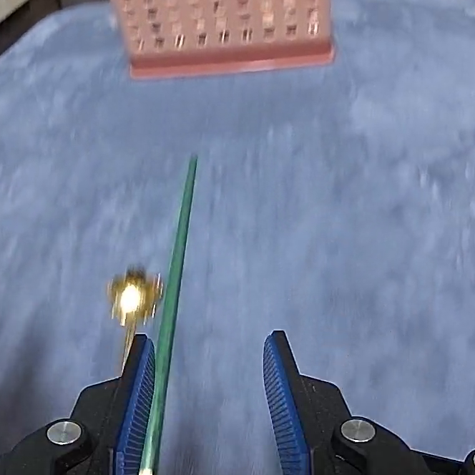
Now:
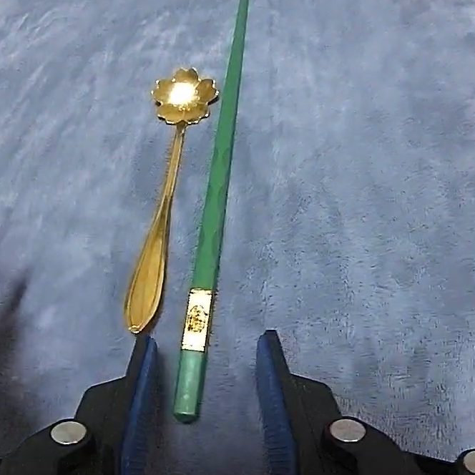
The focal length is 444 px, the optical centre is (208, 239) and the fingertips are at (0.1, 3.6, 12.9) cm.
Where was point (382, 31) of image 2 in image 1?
[312, 209]
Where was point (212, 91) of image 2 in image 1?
[156, 292]
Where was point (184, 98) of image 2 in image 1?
[133, 302]
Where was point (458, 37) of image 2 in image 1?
[384, 209]
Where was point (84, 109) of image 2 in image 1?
[53, 296]
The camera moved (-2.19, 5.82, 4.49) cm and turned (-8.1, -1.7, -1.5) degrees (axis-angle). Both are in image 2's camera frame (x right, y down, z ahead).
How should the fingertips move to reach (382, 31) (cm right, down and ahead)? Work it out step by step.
In image 1: (312, 209)
Lens distortion: too large to triangulate
Depth ≈ 20.1 cm
Right of the camera ≈ 9.1 cm
Down from the camera ≈ -10.9 cm
Offset = (right, down, depth) - fingertips = (9.1, -10.9, 20.1) - (0.1, 3.6, 12.9) = (9.0, -14.5, 7.2) cm
Would the fingertips close on that exact spot? no
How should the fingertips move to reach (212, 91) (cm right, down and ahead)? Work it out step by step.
In image 1: (156, 292)
Lens distortion: small
Corrected for the turn = (156, 292) rotated by (8.1, 1.7, 1.5) degrees = (169, 228)
Shift in y = 228 - 91 = 137 px
Pixels from centre = 228 - 239 = -11 px
Depth = (focal length × move down - pixels from centre × move ahead) / shift = (444 × 5.82 - (-11) × 4.49) / 137 = (2584.08 - (-49.39)) / 137 = 2633.47 / 137 = 19.2 cm
Right of the camera ≈ 0.2 cm
Down from the camera ≈ -6.6 cm
Offset = (right, down, depth) - fingertips = (0.2, -6.6, 19.2) - (0.1, 3.6, 12.9) = (0.1, -10.2, 6.3) cm
Would the fingertips close on that exact spot? no
